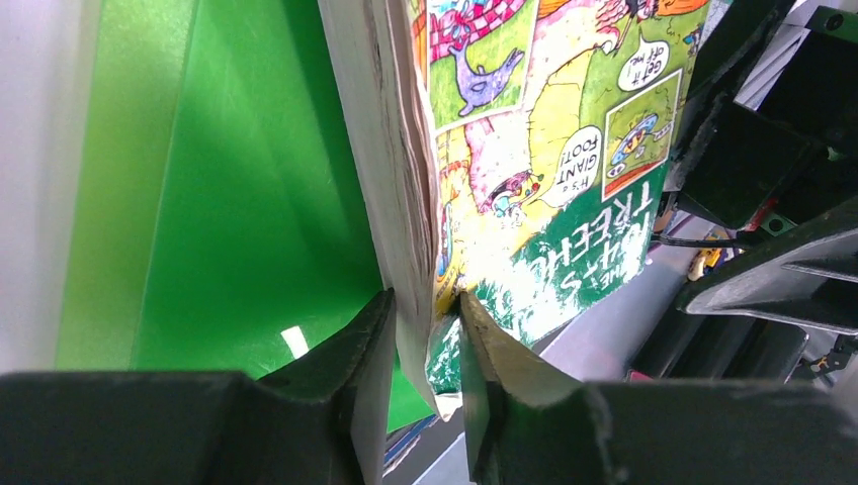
Lining my fingers up with the book seen at (513,96) takes a sideways move of 2.3 centimetres to the right.
Moving straight along its axis, the tool tip reaches the level of the book seen at (513,96) after 1.9 centimetres.
